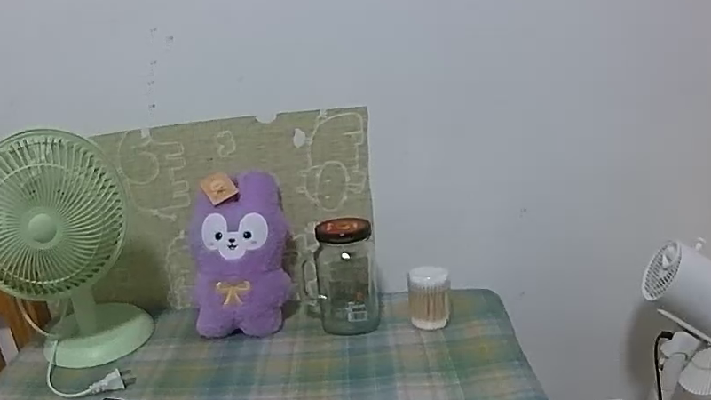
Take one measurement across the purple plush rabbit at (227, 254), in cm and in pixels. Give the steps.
Real size ≈ 12.1 cm
Edge pixels: (194, 256), (283, 252)
Apparent size = sqrt((283 - 194)^2 + (256 - 252)^2) = 89 px
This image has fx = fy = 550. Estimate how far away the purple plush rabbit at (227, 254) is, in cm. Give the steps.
Depth = focal length * real size / apparent size = 550 * 12.1 / 89 = 74.8 cm
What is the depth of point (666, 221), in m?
0.795
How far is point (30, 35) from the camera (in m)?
0.667
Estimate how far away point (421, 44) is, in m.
0.702
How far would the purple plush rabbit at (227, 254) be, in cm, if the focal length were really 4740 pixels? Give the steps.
Depth = focal length * real size / apparent size = 4740 * 12.1 / 89 = 644.4 cm
